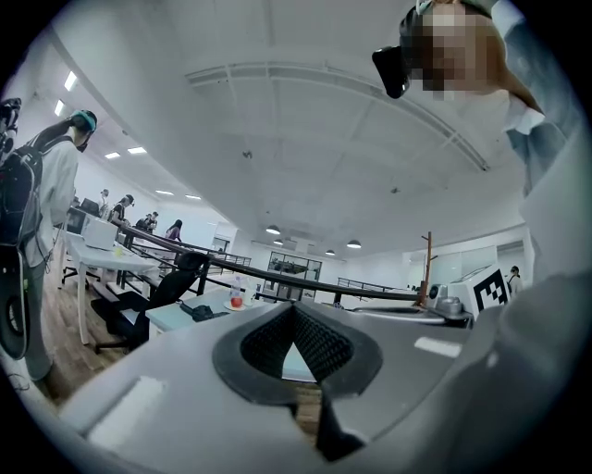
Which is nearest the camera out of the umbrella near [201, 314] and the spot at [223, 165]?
the umbrella near [201, 314]
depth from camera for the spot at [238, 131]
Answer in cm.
approx. 256.9 cm
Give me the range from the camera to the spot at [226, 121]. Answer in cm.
approx. 230.1 cm
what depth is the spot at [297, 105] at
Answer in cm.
approx. 190.9 cm
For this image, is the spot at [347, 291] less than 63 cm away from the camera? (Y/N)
N
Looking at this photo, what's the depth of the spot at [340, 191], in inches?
approx. 161.1 in
